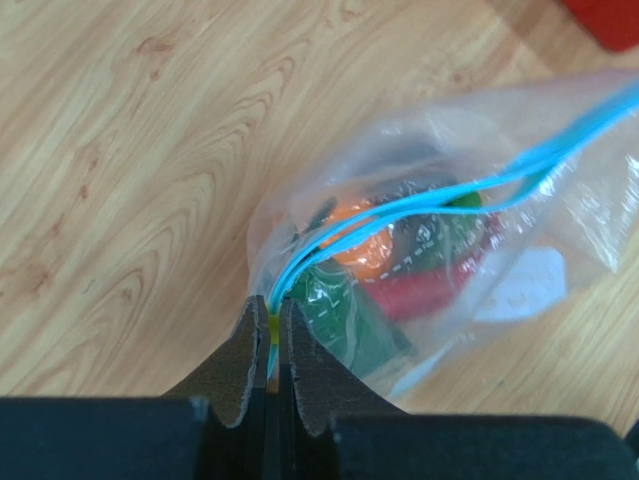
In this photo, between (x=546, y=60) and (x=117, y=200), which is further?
(x=546, y=60)

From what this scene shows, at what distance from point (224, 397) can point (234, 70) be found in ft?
1.02

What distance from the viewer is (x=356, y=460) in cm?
3.2

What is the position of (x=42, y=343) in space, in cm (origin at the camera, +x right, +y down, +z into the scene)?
(-19.7, 7.4, 32.5)

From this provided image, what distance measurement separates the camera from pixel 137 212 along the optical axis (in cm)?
33.6

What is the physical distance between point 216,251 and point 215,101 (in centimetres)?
10.7

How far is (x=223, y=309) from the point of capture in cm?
34.6

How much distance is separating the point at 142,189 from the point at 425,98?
0.714 feet

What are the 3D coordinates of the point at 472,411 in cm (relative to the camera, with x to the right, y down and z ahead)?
(11.6, 13.1, 37.7)

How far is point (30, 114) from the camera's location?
1.061 ft

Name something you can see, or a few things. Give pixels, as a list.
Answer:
- zipper (467, 189)
- chili (416, 296)

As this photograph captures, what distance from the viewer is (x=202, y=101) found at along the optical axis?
343mm

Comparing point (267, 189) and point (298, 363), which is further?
point (267, 189)

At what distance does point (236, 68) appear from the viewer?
0.35m

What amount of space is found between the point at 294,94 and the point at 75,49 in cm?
15.8

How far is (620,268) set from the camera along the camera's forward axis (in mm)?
396

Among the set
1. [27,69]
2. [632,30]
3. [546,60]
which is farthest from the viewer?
[546,60]

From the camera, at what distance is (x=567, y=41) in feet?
1.27
